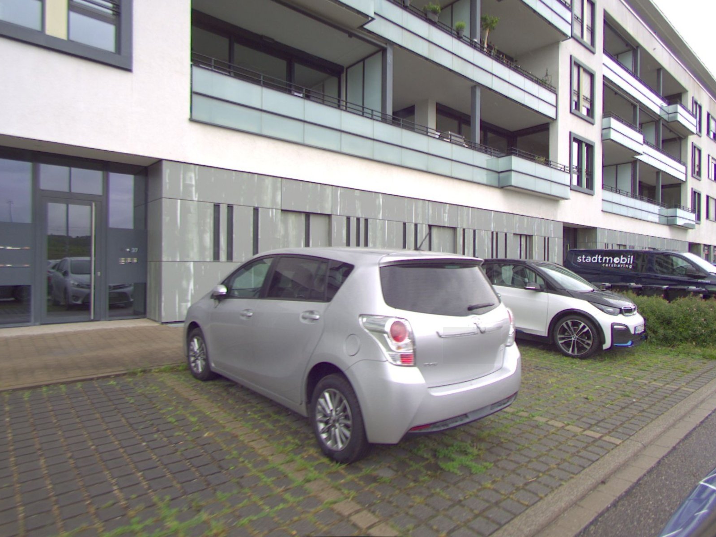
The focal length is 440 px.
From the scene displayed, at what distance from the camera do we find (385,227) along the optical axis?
516 inches

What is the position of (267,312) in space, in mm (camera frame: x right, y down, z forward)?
(-852, 394, 4189)

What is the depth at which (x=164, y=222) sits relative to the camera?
355 inches

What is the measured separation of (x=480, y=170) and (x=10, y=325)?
14.4 meters

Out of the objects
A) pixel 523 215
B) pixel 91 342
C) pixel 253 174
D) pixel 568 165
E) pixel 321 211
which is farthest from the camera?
pixel 568 165

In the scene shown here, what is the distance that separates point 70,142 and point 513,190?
15.0 m

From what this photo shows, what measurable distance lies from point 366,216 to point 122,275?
6310 millimetres

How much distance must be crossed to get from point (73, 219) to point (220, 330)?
597cm

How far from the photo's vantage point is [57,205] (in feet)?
28.7

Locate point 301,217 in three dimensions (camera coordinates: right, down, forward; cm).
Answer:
(-144, -125, 1136)

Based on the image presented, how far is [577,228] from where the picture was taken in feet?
78.7

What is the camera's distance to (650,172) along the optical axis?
3170 centimetres

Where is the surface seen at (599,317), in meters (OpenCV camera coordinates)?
(3.77, 0.74, 6.95)

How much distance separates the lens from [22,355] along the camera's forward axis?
6.42 metres

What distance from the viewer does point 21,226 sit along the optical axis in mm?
8327

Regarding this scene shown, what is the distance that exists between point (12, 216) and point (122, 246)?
193cm

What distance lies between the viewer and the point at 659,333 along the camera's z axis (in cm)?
828

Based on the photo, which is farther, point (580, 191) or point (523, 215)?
point (580, 191)

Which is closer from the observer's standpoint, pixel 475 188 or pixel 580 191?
pixel 475 188

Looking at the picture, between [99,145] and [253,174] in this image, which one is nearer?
[99,145]

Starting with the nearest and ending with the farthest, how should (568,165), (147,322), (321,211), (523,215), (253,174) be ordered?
(147,322) < (253,174) < (321,211) < (523,215) < (568,165)

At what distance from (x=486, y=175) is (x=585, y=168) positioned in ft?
27.6

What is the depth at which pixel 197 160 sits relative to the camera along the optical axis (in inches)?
371
